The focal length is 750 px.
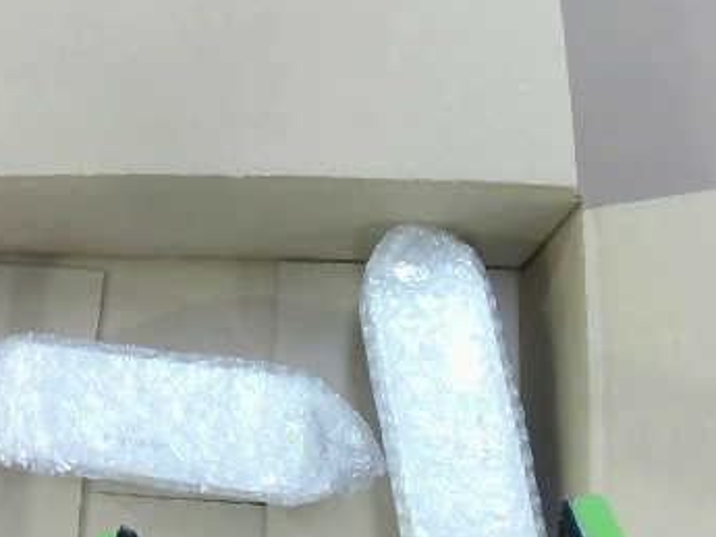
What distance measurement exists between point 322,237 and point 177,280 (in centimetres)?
8.3

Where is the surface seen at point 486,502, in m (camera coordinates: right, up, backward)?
(0.050, -0.089, -0.277)

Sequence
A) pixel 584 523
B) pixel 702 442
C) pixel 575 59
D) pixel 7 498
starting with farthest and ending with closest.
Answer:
pixel 575 59, pixel 7 498, pixel 702 442, pixel 584 523

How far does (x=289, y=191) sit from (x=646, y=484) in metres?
0.177

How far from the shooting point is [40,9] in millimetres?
295

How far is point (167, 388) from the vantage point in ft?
0.932

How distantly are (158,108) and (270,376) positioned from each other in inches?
4.52

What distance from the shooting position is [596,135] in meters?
0.409

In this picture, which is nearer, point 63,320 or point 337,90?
point 337,90

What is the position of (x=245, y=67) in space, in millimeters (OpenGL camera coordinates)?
(-44, 81, -291)

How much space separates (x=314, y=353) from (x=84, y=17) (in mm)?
192

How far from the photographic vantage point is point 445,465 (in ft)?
0.922

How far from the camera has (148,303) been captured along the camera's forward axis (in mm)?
372

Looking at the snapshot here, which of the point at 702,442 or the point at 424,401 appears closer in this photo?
the point at 702,442

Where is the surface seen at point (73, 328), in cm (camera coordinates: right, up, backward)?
(-14.6, -3.0, -36.7)

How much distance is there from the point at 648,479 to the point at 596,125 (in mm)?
224

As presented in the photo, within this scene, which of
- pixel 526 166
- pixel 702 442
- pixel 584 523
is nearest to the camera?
pixel 584 523

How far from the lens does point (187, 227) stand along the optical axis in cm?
33.5

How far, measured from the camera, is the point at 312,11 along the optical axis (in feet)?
0.975

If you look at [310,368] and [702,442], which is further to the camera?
[310,368]

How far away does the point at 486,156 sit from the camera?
0.286 meters

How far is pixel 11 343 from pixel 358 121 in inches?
6.70

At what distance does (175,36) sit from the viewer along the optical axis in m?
0.293
